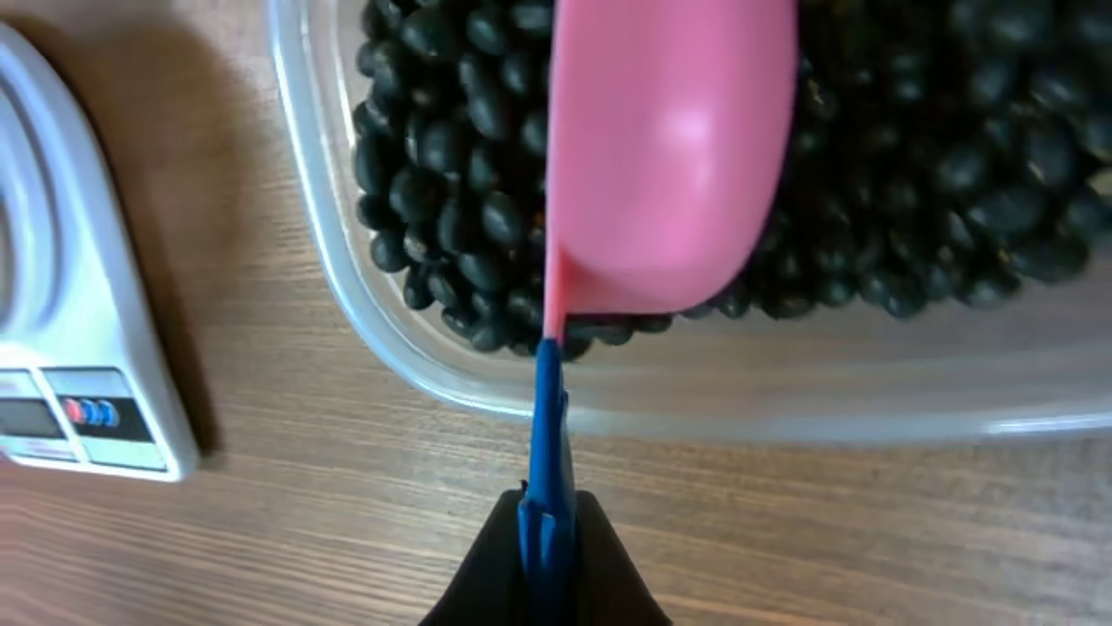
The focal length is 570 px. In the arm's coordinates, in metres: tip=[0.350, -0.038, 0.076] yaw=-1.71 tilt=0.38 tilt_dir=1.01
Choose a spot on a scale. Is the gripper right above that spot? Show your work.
Scale: at (94, 419)
Spot straight below the gripper: (649, 353)
Offset right in the image ≈ -0.262 m
Offset up in the image ≈ -0.064 m
Image right, in the arm's axes = (cos(yaw), sin(yaw)) = (cos(-1.71), sin(-1.71)) = (-0.139, -0.990)
Image up, in the arm's axes = (-sin(yaw), cos(yaw)) = (0.990, -0.139)
Move = offset right × image right + offset up × image up = -0.262 × (-0.139, -0.990) + (-0.064) × (0.990, -0.139) = (-0.027, 0.268) m
New position = tip + move = (0.350, -0.038) + (-0.027, 0.268) = (0.323, 0.230) m
Distance to move = √((-0.027)² + 0.268²) = 0.269 m
Lined up (within 0.02 m)? 0.269 ≥ 0.02, so no
